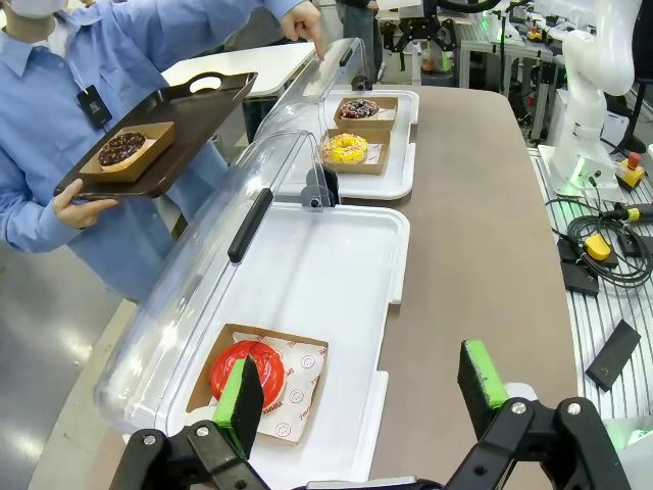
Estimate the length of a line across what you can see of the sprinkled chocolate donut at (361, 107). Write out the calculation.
Real size ≈ 8.6 cm
Edge pixels: (341, 108), (378, 108)
Size in the image = 378 − 341 = 37 px
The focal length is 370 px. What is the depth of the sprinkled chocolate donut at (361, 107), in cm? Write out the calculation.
Distance = focal length × real size / size in the image = 370 × 8.6 / 37 = 86.0 cm
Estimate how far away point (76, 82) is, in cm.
46.2
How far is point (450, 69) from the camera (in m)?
2.234
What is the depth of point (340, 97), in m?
0.928
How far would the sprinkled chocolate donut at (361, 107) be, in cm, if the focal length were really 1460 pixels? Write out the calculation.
Distance = focal length × real size / size in the image = 1460 × 8.6 / 37 = 339.4 cm
